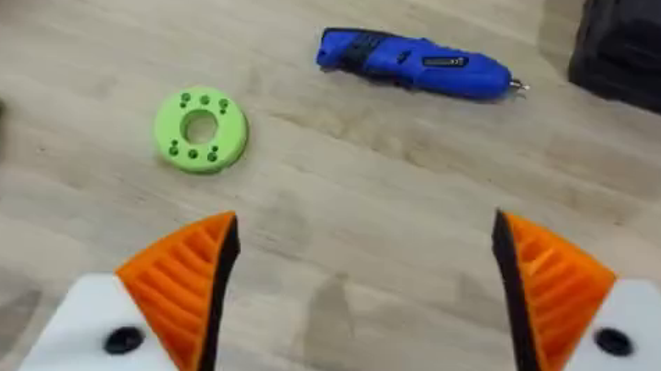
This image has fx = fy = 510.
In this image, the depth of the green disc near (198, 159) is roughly 50.5cm.
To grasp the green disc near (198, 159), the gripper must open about 9.0cm.
